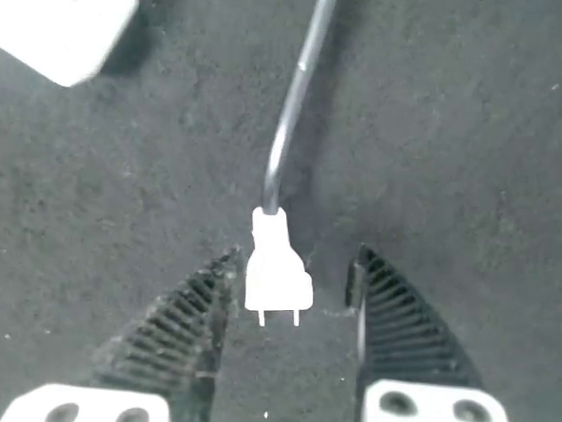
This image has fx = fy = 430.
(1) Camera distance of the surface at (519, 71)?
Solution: Roughly 0.130 metres from the viewpoint.
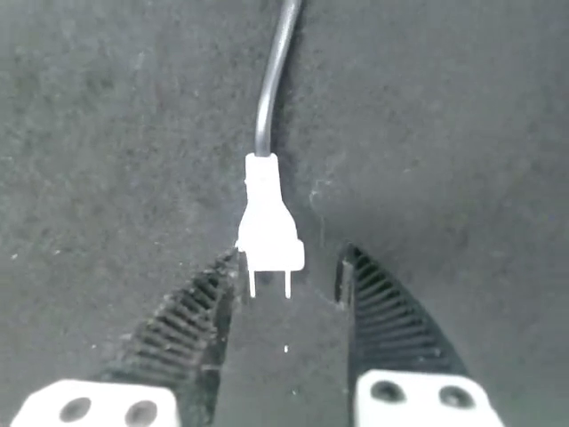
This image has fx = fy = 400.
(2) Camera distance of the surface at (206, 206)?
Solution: Roughly 0.138 metres from the viewpoint.
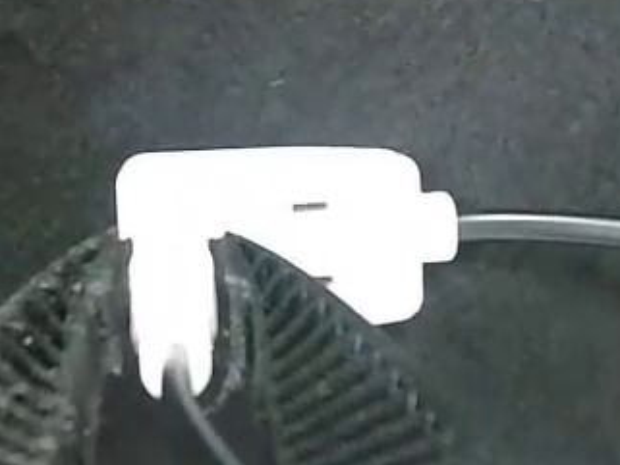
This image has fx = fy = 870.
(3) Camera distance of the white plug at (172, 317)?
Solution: Roughly 0.126 metres from the viewpoint.
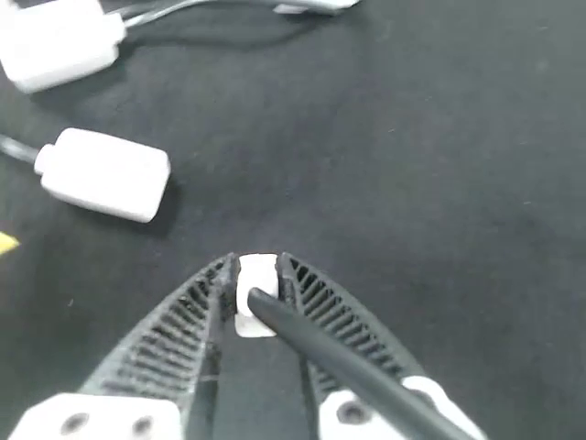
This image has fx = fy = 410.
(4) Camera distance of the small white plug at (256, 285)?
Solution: Roughly 0.119 metres from the viewpoint.
